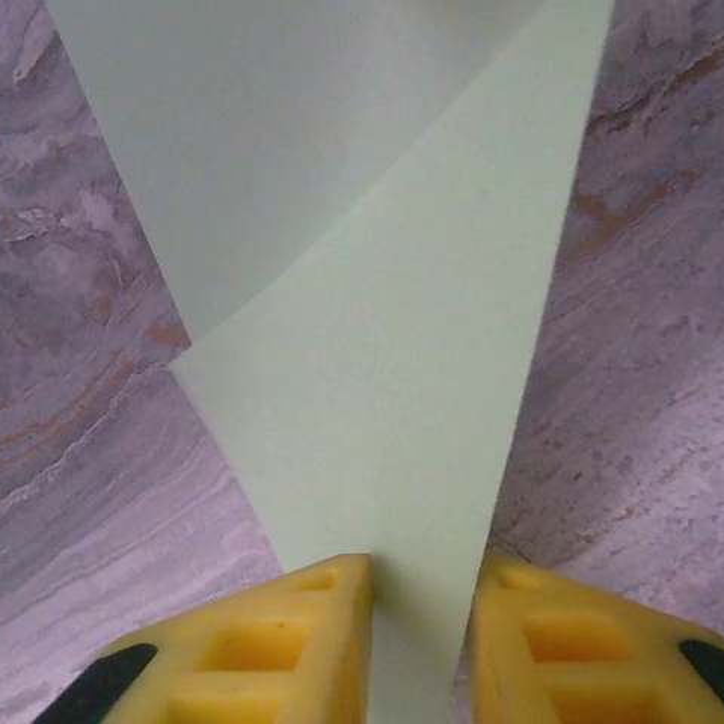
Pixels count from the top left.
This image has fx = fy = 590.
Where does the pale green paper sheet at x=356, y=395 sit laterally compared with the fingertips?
left: 1.0 cm

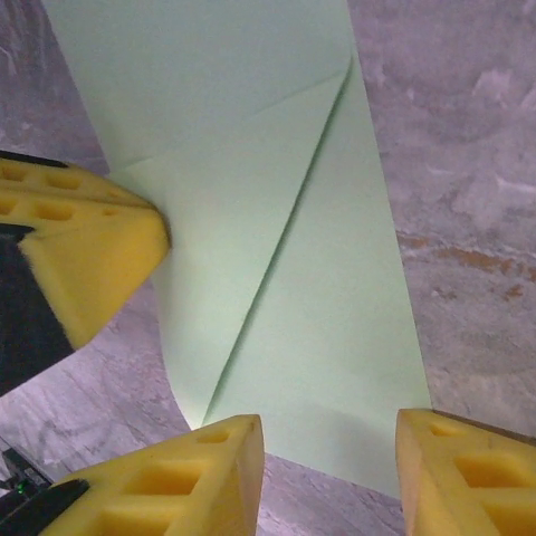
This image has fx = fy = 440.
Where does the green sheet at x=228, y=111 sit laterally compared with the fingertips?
left: 2.4 cm

